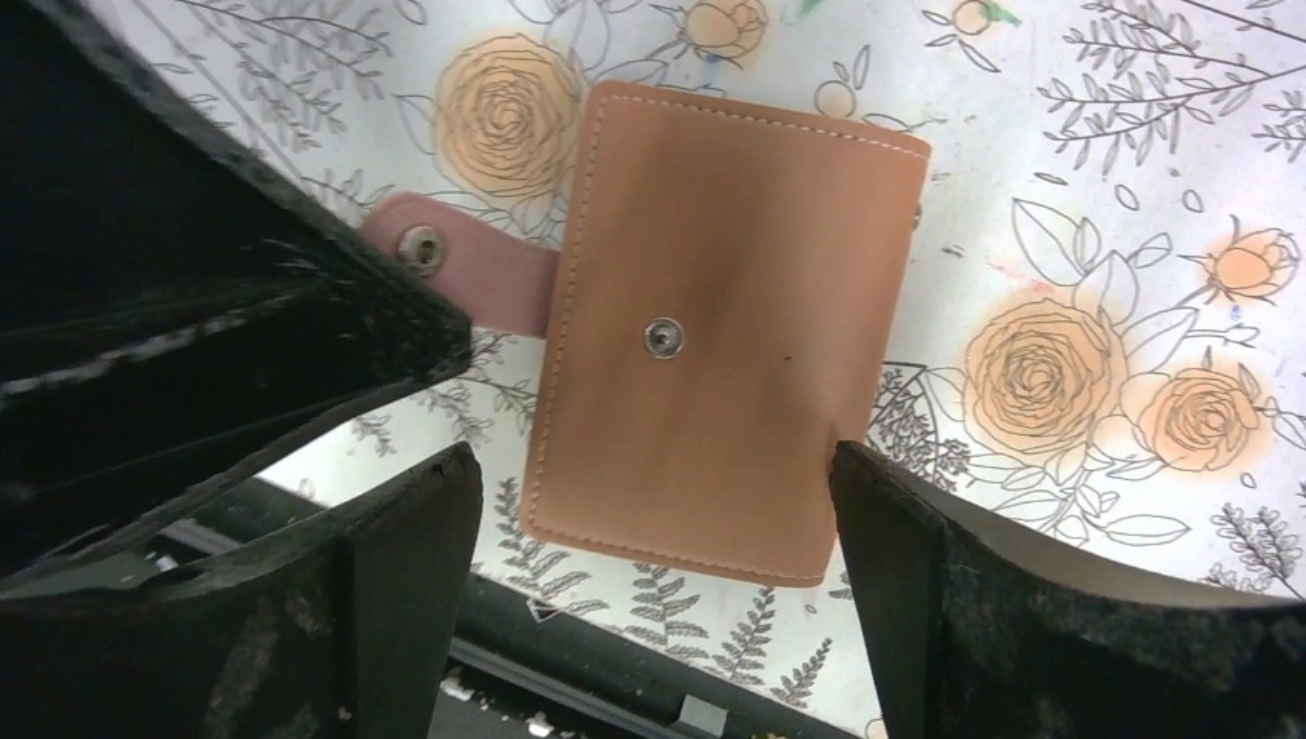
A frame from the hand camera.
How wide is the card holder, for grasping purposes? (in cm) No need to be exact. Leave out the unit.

7

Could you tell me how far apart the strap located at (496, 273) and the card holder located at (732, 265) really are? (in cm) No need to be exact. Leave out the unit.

5

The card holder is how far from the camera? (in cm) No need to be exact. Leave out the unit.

14

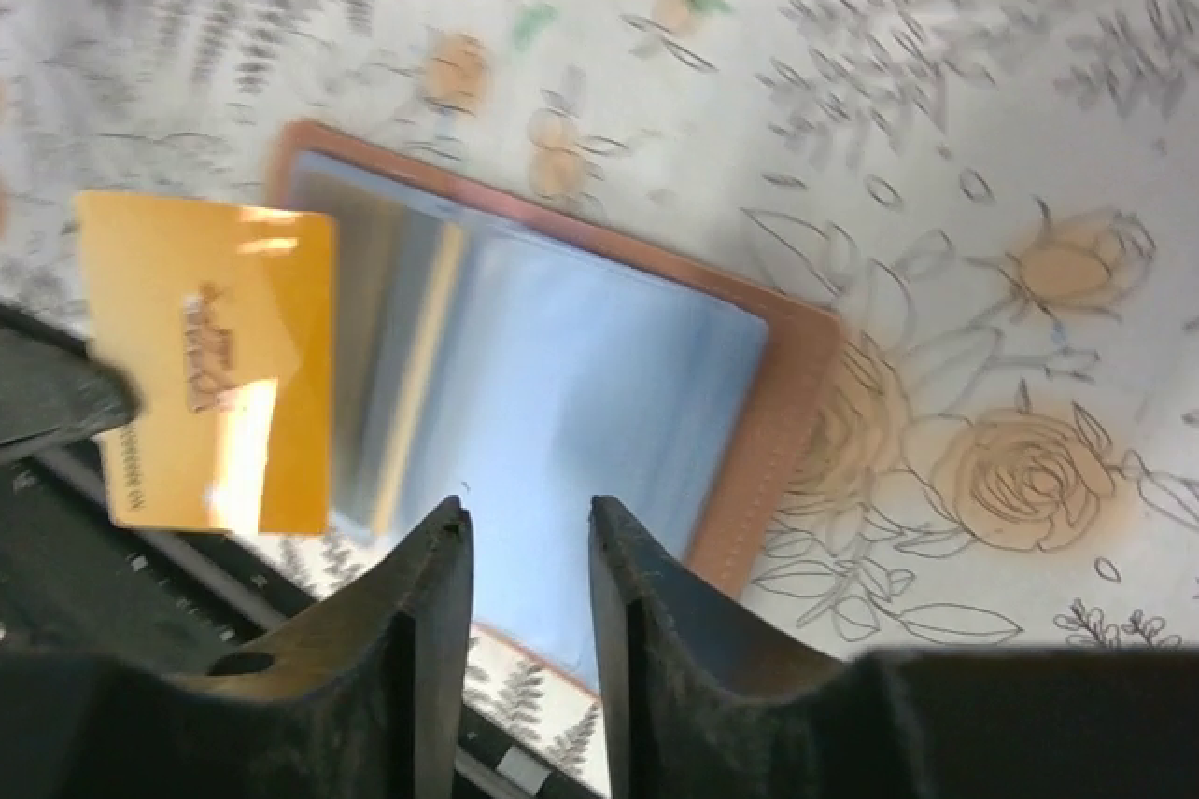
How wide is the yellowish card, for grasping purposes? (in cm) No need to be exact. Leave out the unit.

5

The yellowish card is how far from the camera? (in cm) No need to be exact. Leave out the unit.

18

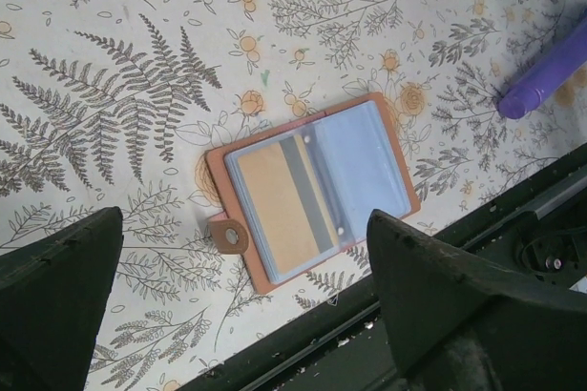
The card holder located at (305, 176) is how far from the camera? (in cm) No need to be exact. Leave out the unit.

29

